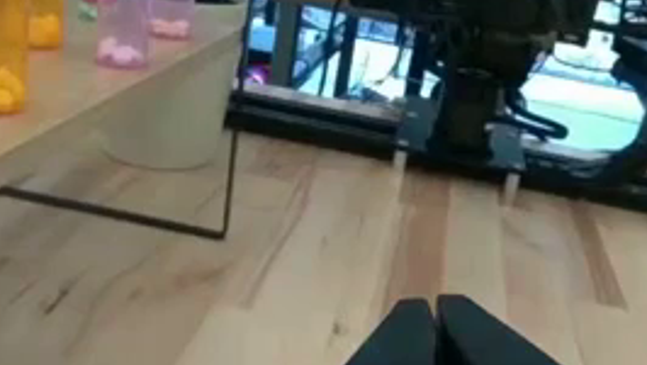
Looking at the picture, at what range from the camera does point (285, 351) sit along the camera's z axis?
16.98 inches

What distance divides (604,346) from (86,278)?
1.056 ft

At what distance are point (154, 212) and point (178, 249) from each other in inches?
2.28

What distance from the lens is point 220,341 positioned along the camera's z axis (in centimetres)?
43.2

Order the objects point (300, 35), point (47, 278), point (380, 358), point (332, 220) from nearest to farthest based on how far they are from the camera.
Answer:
point (380, 358), point (47, 278), point (332, 220), point (300, 35)

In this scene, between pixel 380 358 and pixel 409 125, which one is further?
pixel 409 125

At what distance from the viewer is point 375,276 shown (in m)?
0.533

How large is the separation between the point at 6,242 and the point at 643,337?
0.413 m

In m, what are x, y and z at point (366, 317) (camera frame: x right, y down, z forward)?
(0.026, 0.082, 0.478)

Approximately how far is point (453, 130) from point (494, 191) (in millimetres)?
71

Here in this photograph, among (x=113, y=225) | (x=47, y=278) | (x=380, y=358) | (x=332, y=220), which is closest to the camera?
(x=380, y=358)

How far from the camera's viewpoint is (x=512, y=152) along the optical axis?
760mm

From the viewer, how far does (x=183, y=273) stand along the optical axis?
19.54 inches

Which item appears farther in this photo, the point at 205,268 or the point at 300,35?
the point at 300,35

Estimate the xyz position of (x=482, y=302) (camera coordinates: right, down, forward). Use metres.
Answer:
(0.106, 0.080, 0.518)

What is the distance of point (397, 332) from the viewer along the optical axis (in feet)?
0.301

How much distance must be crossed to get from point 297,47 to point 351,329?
1798 mm

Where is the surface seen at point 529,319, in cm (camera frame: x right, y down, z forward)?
(13.4, 8.9, 50.5)

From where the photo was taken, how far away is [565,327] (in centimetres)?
50.5

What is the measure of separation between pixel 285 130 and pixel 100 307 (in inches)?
14.34

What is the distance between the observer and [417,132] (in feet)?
2.508

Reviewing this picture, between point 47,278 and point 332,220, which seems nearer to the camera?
point 47,278

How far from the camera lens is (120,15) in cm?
35.3
